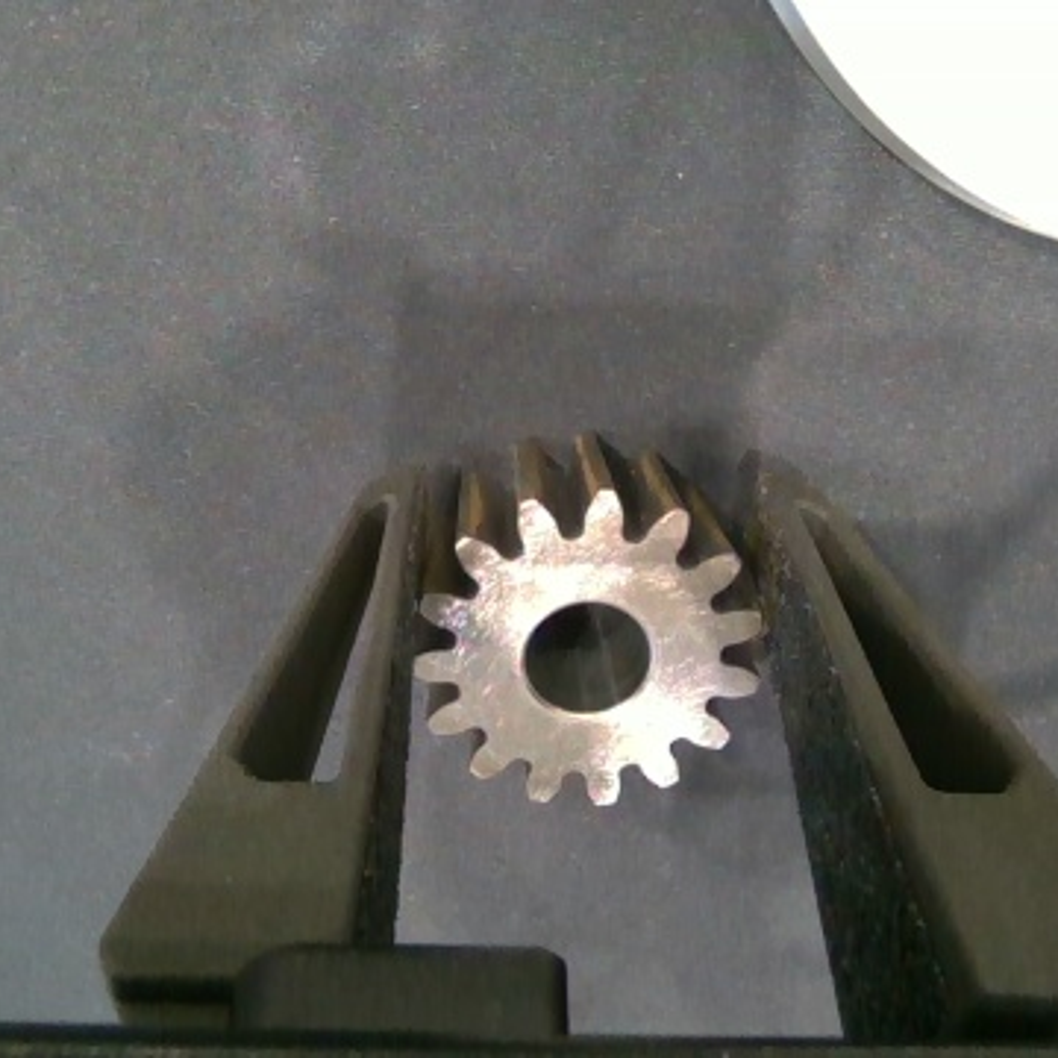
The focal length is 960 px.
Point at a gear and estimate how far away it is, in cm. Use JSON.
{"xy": [595, 577], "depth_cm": 11.6}
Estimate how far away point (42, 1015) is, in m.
0.163
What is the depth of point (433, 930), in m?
0.159
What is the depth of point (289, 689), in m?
0.089
